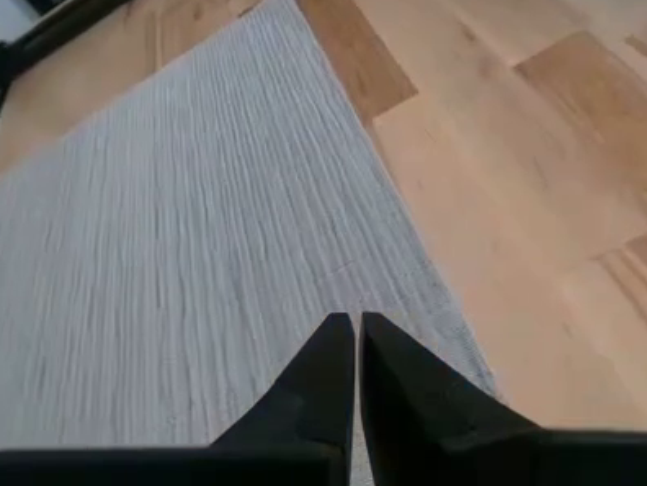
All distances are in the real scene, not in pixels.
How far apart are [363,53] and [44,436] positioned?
0.922 feet

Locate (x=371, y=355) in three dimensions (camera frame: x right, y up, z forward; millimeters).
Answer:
(8, -18, 85)

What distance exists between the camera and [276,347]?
0.227 m

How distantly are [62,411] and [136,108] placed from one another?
0.870 feet

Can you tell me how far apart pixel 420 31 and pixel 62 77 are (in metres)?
0.431

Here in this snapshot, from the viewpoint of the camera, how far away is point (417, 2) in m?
0.341

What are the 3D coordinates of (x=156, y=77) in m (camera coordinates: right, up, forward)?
(-0.147, 0.144, 0.455)

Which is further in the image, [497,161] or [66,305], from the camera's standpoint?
[66,305]

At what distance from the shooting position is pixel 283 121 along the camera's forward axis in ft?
1.079

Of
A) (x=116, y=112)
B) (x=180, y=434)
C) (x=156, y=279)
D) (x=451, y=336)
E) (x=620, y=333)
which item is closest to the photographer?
(x=620, y=333)

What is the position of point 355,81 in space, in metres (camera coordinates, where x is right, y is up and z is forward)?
(0.019, 0.097, 0.320)

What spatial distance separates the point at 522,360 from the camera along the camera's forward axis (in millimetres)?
180

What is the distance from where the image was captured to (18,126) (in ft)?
1.778

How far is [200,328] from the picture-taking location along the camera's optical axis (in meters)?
0.254

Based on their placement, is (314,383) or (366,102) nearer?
(314,383)

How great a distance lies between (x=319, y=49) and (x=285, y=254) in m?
0.170

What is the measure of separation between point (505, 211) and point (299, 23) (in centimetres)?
24.9

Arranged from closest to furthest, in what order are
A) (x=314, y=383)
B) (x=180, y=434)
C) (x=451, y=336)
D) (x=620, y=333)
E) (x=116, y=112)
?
(x=314, y=383) → (x=620, y=333) → (x=451, y=336) → (x=180, y=434) → (x=116, y=112)

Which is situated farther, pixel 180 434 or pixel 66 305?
pixel 66 305

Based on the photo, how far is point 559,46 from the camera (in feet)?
0.859

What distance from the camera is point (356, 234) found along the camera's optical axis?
246 mm

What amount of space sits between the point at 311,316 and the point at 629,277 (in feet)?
0.393

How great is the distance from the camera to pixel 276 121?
0.332 m
